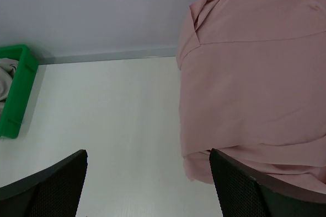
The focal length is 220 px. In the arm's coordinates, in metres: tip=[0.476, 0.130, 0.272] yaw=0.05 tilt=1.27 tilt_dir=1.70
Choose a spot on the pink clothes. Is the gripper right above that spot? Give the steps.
Pink clothes: at (250, 91)
Going straight down, the gripper lands at: (185, 191)
Offset right in the image ≈ 0.100 m
Offset up in the image ≈ 0.095 m
Image right, in the arm's axes = (cos(yaw), sin(yaw)) = (cos(0.05), sin(0.05)) = (0.999, 0.050)
Image up, in the arm's axes = (-sin(yaw), cos(yaw)) = (-0.050, 0.999)
Move = offset right * image right + offset up * image up = 0.100 * (0.999, 0.050) + 0.095 * (-0.050, 0.999) = (0.095, 0.100) m
New position = tip + move = (0.476, 0.130) + (0.095, 0.100) = (0.571, 0.230) m
Length of the move = sqrt(0.095^2 + 0.100^2) = 0.138 m
Lined up (within 0.02 m)? 0.138 >= 0.02, so no
